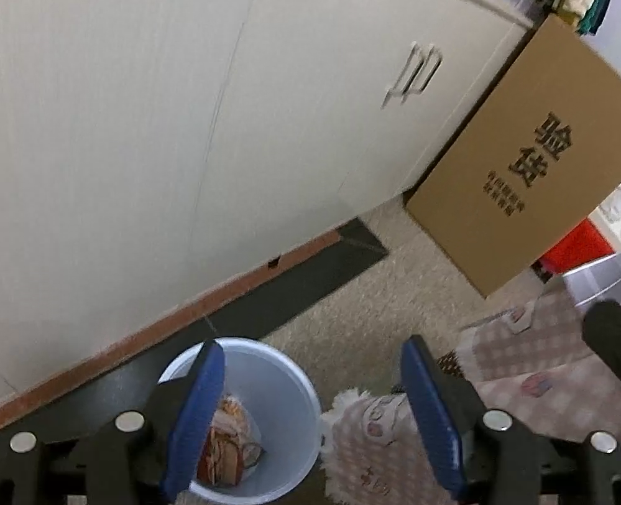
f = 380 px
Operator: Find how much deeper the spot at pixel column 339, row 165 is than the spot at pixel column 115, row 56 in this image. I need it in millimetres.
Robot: Approx. 484 mm.
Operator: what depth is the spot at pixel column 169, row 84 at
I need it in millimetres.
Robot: Approx. 313 mm.
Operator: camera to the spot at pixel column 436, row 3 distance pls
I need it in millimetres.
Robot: Approx. 468 mm.
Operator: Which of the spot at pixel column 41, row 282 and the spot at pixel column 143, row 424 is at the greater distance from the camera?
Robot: The spot at pixel column 41, row 282.
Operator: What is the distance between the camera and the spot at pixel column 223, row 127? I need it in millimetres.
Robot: Approx. 418 mm.
